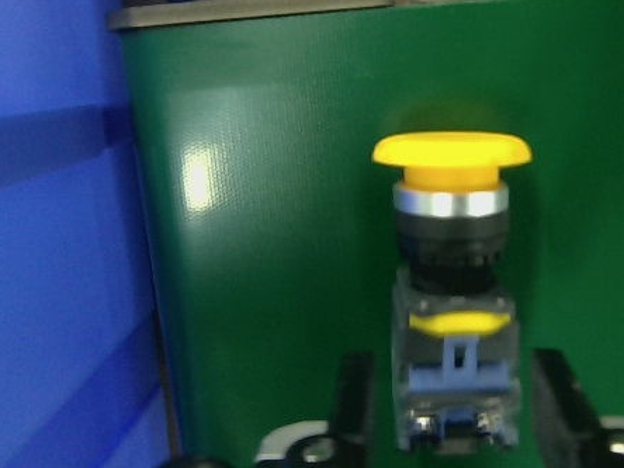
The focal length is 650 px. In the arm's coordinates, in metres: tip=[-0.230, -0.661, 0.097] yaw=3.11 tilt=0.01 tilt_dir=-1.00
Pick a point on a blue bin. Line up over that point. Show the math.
Blue bin: at (54, 397)
Spot straight below the gripper: (448, 375)
Error right in the picture ~ -0.103 m
Error up in the picture ~ -0.003 m
Picture right, in the arm's axes = (cos(yaw), sin(yaw)) = (cos(3.11), sin(3.11)) = (-1.000, 0.032)
Picture up, in the arm's axes = (-sin(yaw), cos(yaw)) = (-0.032, -1.000)
Move = error right * picture right + error up * picture up = -0.103 * (-1.000, 0.032) + (-0.003) * (-0.032, -1.000) = (0.103, 0.000) m
Goal = tip + move = (-0.230, -0.661) + (0.103, 0.000) = (-0.127, -0.661) m
Distance to move = sqrt(0.103**2 + 0.000**2) = 0.103 m
Lined up before the move (within 0.02 m)? 0.103 >= 0.02, so no
